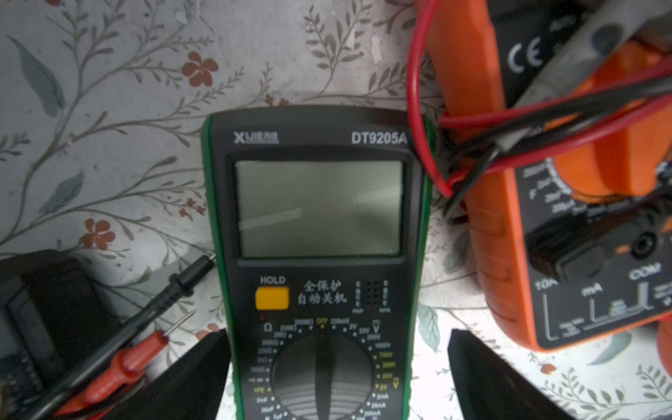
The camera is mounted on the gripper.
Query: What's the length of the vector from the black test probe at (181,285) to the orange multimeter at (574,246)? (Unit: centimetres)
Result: As the crow flies, the black test probe at (181,285) to the orange multimeter at (574,246) is 14.8 centimetres.
